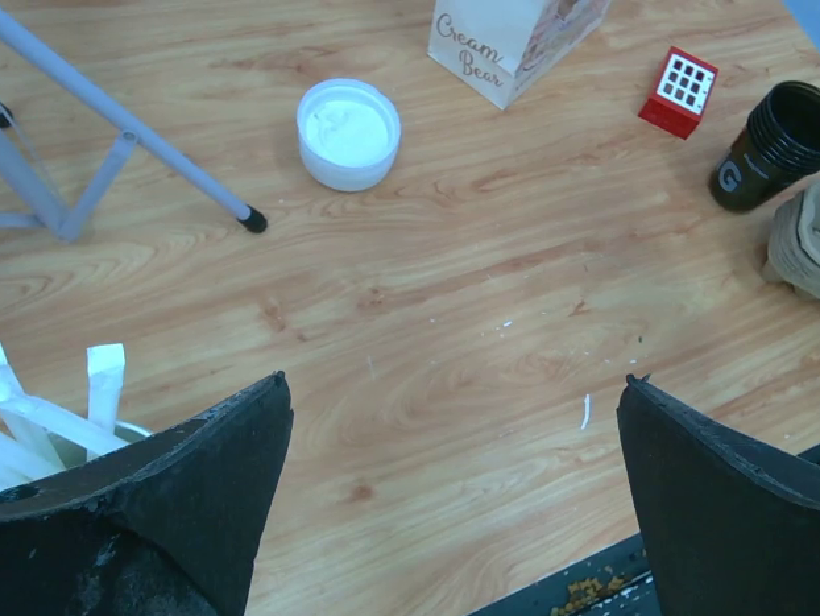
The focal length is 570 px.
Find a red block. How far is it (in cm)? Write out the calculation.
Pixel: (673, 111)
Edges: (657, 82), (704, 105)
Span in the image = √((704 - 657)² + (105 - 82)²) = 52 px
True span ≈ 6.0 cm
Depth = focal length · true span / span in the image = 570 · 6.0 / 52 = 65.8 cm
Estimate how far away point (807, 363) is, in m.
0.577
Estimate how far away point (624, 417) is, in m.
0.144
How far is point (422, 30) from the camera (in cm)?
65.3
